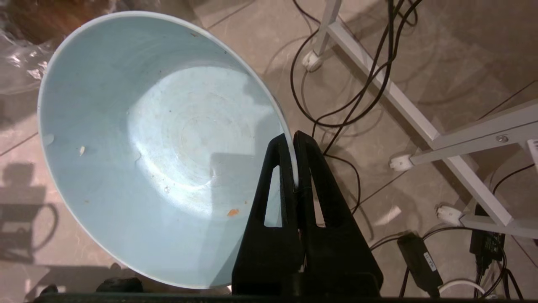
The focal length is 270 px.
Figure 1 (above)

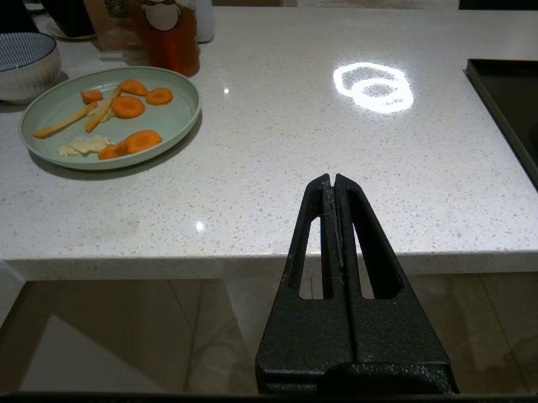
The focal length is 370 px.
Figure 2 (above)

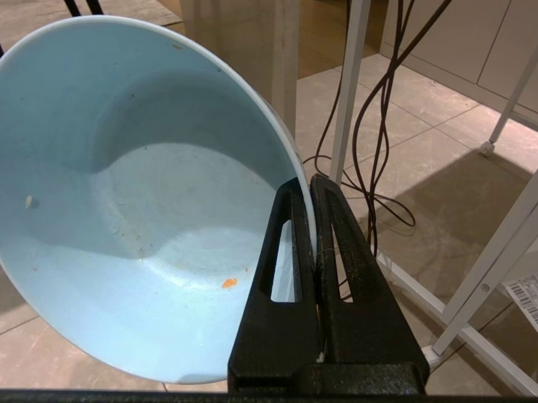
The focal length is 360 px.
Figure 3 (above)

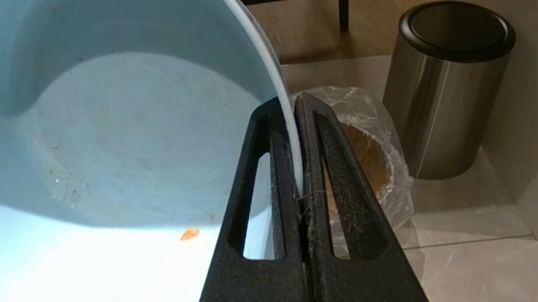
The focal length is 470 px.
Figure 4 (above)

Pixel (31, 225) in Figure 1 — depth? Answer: 26.2 in.
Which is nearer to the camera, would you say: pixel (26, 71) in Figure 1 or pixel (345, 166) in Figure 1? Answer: Pixel (26, 71) in Figure 1.
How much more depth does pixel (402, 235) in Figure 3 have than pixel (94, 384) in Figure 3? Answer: 9.6 in.
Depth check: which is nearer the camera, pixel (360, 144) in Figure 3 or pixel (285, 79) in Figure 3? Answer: Pixel (285, 79) in Figure 3.
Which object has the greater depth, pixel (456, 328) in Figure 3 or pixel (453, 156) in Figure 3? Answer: Pixel (453, 156) in Figure 3.
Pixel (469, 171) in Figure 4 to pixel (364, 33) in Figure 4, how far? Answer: 23.9 in.
